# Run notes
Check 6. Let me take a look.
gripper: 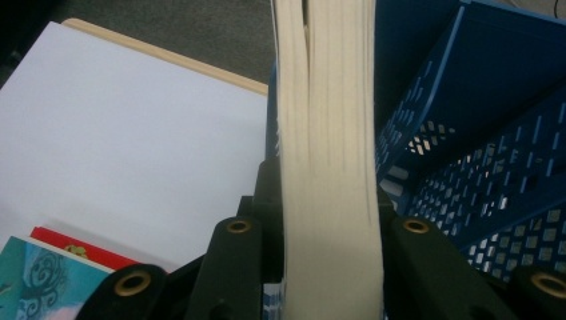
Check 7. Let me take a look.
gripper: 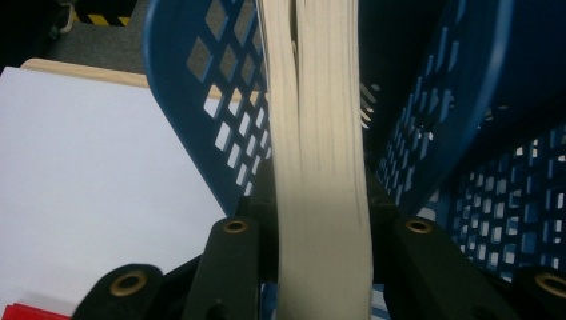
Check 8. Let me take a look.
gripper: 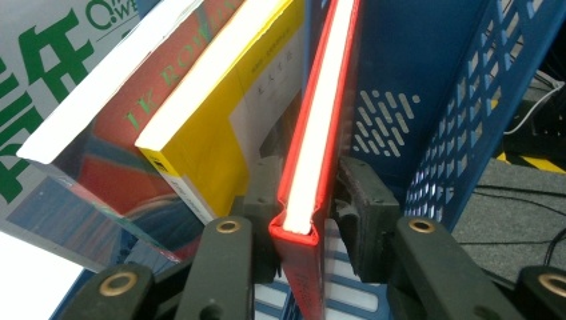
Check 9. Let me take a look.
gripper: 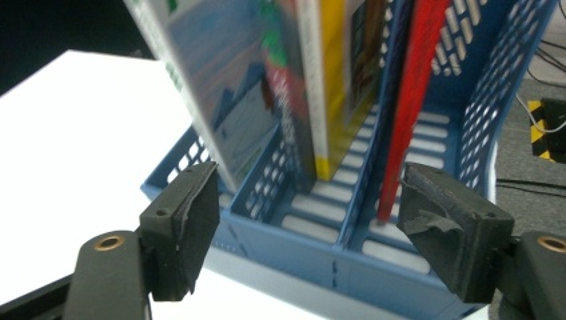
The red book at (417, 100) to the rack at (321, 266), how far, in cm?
13.0

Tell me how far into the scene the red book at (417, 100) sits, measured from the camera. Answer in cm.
17.6

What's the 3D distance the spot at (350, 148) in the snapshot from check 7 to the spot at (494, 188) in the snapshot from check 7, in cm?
20.4

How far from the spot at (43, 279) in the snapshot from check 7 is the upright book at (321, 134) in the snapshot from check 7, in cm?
45.3

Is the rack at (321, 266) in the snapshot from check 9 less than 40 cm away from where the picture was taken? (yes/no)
yes

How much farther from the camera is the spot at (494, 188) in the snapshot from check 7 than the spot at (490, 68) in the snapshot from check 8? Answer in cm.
7.6

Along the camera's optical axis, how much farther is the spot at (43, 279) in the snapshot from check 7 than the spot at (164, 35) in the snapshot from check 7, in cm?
27.9

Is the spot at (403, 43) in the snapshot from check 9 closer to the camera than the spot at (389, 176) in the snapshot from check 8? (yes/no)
yes

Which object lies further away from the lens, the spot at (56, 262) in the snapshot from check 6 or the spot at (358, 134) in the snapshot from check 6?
spot at (56, 262) in the snapshot from check 6

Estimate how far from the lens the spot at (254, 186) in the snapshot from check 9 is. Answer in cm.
24.3

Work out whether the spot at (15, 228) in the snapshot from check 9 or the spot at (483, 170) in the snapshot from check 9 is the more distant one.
spot at (15, 228) in the snapshot from check 9

